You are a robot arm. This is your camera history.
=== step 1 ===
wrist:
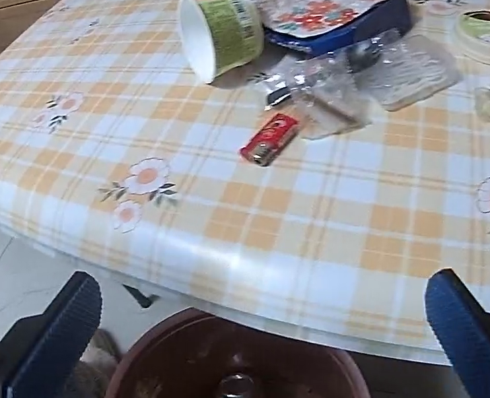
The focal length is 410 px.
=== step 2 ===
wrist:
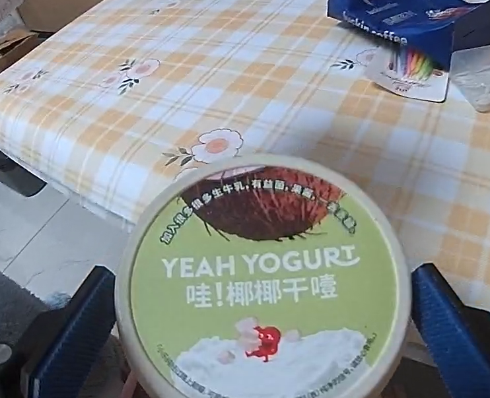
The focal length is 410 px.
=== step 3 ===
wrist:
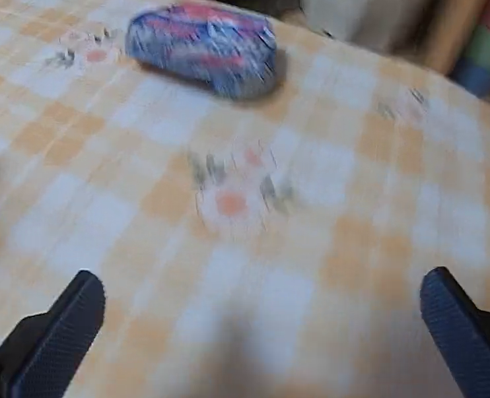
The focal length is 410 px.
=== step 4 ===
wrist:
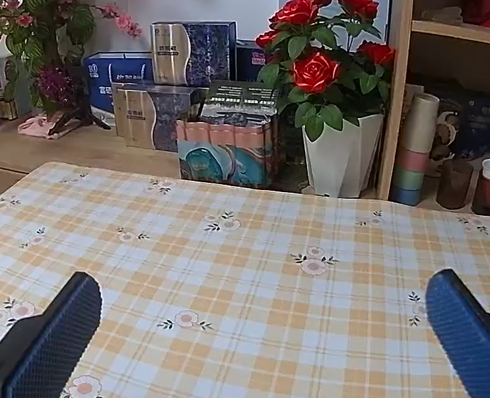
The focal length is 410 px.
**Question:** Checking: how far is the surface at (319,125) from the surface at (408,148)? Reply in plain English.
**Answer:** About 203mm apart.

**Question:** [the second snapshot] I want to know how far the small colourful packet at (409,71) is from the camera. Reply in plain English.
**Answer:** 310mm.

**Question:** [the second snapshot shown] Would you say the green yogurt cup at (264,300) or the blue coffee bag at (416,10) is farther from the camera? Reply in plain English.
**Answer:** the blue coffee bag

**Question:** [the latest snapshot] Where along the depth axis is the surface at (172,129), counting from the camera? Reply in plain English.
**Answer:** Depth: 1016mm.

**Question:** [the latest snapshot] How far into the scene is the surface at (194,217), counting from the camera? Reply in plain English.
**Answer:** It's roughly 732mm from the lens.

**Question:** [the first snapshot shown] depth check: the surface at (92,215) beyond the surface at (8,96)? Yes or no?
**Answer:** no

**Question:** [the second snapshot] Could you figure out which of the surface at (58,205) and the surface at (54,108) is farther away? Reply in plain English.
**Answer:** Probably the surface at (58,205).

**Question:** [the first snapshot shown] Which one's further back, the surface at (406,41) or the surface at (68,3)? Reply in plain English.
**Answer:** I think the surface at (68,3).

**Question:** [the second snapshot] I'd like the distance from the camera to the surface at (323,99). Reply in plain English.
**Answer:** 317mm from the camera.

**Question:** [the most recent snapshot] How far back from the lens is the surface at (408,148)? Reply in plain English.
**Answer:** Somewhere near 737mm.

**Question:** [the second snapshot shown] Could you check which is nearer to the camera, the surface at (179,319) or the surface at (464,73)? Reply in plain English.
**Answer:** Pretty sure it's the surface at (179,319).

